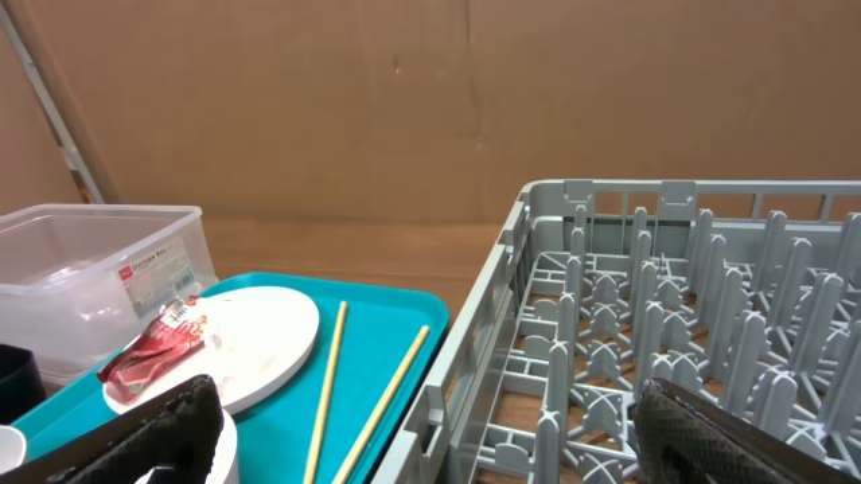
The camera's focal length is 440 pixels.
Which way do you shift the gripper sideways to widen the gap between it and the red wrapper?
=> Right.
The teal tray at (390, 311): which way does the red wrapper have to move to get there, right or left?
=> Right.
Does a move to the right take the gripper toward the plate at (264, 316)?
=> No.
